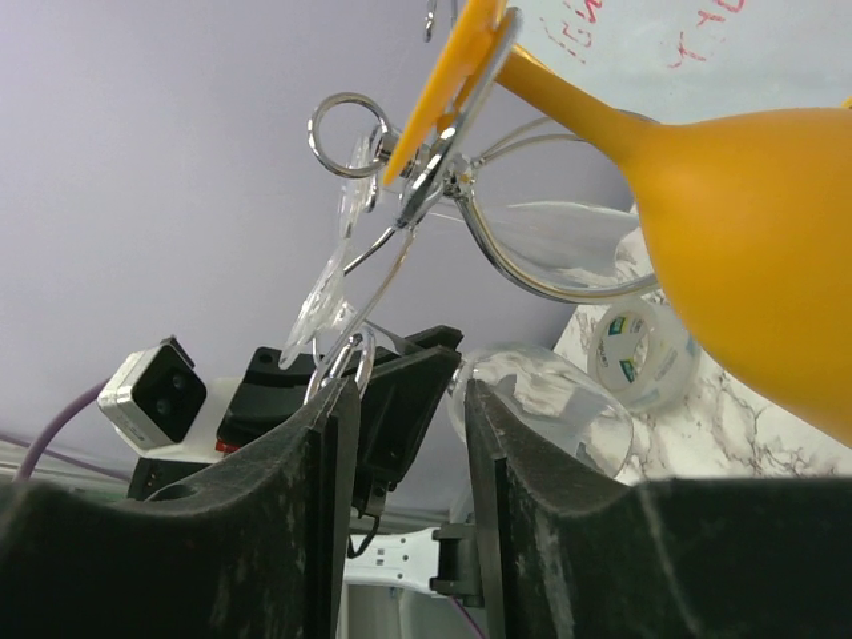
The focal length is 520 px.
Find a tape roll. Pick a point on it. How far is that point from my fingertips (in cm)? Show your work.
Where the fingertips would meet: at (409, 391), depth: about 14.9 cm
Tape roll: at (643, 353), depth: about 48.5 cm
Ahead = object depth - fingertip depth = 48.5 - 14.9 = 33.6 cm
Right of the fingertips: about 20.5 cm
Down from the fingertips: about 0.9 cm
Straight-line distance = sqrt(ahead^2 + right^2 + down^2) = sqrt(33.6^2 + 20.5^2 + 0.9^2) = 39.4 cm
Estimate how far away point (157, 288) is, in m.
0.656
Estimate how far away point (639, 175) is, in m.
0.145
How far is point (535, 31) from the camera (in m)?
0.466
